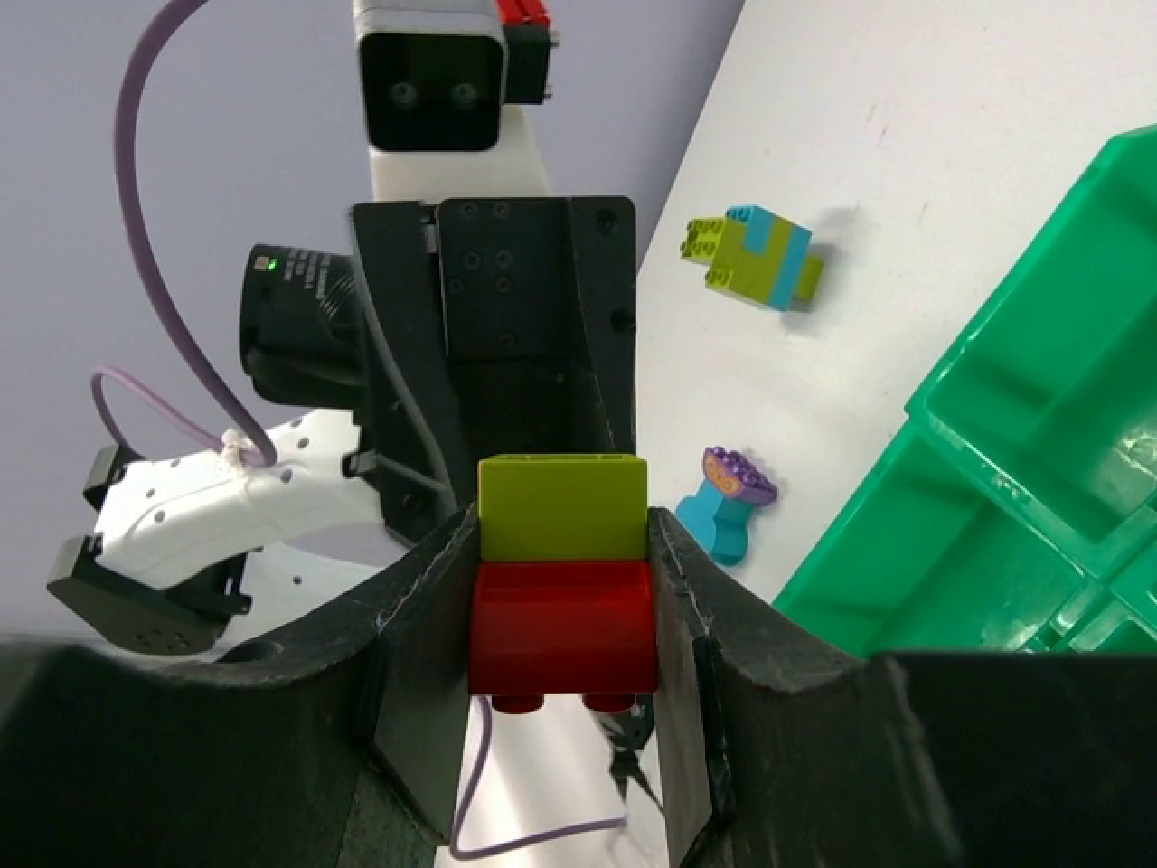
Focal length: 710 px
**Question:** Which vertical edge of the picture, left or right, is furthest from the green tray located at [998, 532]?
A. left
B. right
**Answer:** A.

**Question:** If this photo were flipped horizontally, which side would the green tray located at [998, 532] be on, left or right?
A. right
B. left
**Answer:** B.

